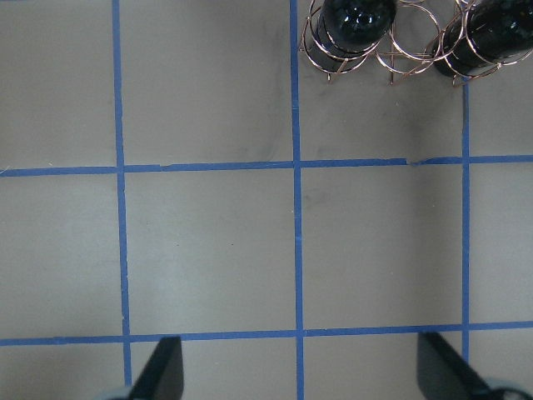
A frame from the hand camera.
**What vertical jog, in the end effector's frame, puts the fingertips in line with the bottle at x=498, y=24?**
Move 21.1 cm up.

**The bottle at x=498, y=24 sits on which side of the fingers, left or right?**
From what I can see, right.

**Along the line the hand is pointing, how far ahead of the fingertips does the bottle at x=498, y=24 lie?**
Around 23.8 cm forward.

